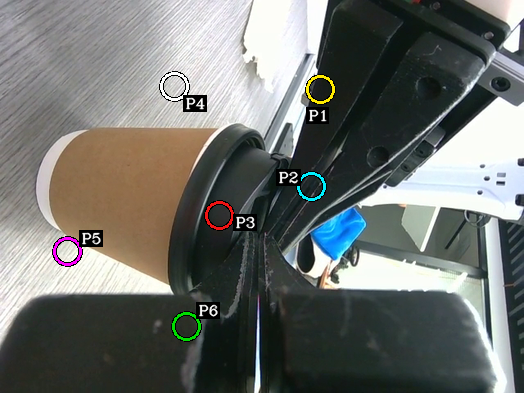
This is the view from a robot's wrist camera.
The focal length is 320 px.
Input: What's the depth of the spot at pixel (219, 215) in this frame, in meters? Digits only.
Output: 0.126
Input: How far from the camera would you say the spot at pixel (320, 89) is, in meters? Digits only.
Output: 0.128
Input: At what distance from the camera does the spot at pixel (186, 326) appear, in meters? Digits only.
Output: 0.032
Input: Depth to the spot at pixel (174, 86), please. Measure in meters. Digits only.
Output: 0.250
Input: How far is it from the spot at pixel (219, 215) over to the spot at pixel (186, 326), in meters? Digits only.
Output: 0.095
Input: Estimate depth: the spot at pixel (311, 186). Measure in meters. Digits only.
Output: 0.148
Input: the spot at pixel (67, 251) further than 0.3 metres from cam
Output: No.
